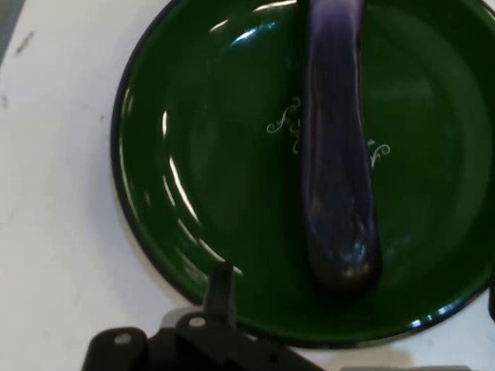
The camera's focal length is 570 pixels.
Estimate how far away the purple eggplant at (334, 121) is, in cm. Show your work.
Actual span ≈ 3.2 cm
Edges: (302, 124), (362, 120)
Apparent span = √((362 − 302)² + (124 − 120)²) = 60 px
Distance from the camera = focal length × actual span ÷ apparent span = 570 × 3.2 ÷ 60 = 30.4 cm
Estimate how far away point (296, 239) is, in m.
0.310
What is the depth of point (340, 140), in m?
0.294
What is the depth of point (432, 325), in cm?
27.3
